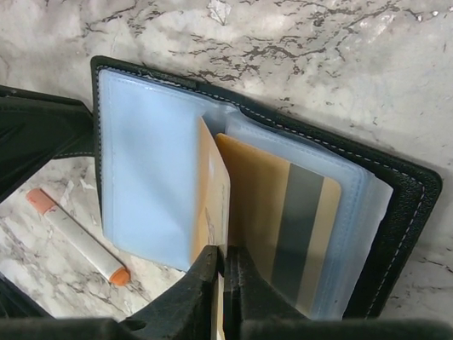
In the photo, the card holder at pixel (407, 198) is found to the right of the gripper.
